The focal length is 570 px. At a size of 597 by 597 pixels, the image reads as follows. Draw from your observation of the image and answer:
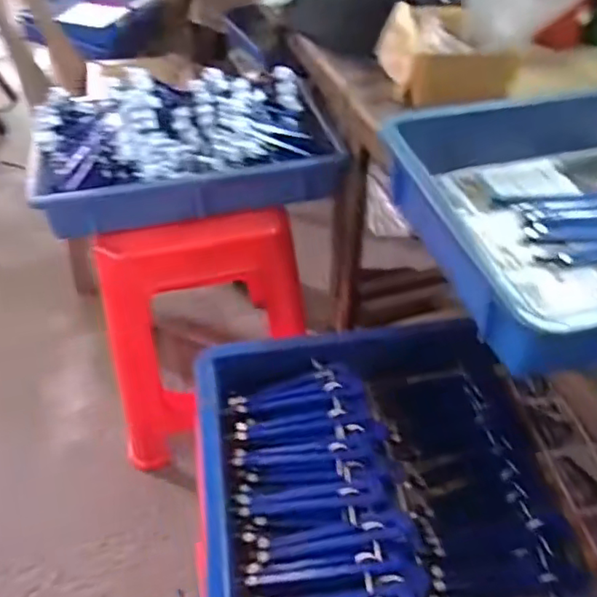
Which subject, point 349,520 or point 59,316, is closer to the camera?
point 349,520

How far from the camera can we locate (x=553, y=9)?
2.088 ft

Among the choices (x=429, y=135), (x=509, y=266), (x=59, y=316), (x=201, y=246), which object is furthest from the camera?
(x=59, y=316)

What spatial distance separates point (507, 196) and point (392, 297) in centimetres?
47.8

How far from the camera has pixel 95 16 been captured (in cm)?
214.3

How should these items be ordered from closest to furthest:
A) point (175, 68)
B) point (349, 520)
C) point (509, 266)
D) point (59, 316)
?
point (349, 520), point (509, 266), point (175, 68), point (59, 316)

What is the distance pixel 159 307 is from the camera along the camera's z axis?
1.35m

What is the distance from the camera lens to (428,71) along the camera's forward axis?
2.395 feet

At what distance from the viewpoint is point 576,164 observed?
632 millimetres

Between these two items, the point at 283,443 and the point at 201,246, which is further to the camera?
the point at 201,246

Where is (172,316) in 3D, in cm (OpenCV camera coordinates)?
(-30.1, 4.2, 136.7)

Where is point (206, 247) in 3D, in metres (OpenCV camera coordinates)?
(-0.136, -0.075, 0.848)

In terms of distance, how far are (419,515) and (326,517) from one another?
0.10 metres

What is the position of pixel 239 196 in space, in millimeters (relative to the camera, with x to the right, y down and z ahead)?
(-85, -148, 828)

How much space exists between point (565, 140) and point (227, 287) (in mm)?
870

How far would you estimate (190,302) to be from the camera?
4.495ft

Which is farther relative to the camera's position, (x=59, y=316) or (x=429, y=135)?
(x=59, y=316)

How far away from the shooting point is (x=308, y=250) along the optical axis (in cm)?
117.3

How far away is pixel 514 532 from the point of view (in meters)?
0.50

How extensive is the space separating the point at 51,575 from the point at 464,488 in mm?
762

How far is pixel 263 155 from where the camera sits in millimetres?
816

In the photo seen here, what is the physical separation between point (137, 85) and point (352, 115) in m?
0.33

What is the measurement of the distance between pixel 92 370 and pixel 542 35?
1.09 meters
